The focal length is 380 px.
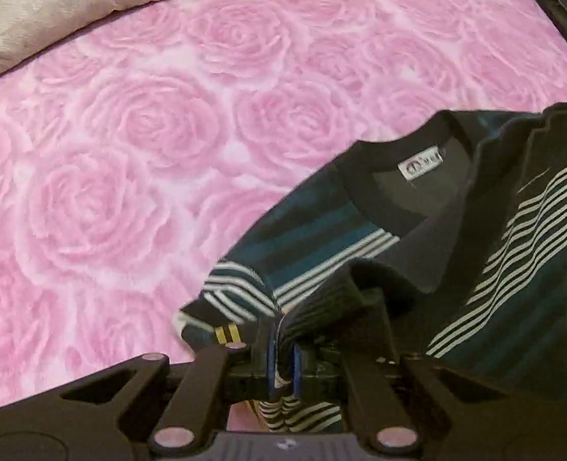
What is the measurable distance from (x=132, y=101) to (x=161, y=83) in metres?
0.03

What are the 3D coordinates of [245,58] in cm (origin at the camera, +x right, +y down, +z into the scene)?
(-3.9, -17.3, 35.1)

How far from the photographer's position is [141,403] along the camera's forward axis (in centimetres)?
7.2

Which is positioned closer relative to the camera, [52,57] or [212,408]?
[212,408]

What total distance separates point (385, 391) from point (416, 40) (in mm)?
440

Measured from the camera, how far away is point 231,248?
0.900 feet

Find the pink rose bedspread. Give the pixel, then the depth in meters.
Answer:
(140, 165), 0.297 meters

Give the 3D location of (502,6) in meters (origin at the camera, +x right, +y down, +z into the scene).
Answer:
(0.367, -0.382, 0.476)

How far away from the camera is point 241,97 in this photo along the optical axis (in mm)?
333

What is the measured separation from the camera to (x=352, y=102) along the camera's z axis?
346 mm

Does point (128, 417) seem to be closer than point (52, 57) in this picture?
Yes

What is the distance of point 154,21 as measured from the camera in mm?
359

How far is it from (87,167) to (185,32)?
18.2cm

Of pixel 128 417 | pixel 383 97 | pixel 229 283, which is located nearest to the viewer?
pixel 128 417

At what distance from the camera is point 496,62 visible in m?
0.41

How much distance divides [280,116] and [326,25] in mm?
151

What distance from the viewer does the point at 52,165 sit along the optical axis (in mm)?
289

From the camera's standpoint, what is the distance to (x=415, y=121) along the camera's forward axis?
347mm
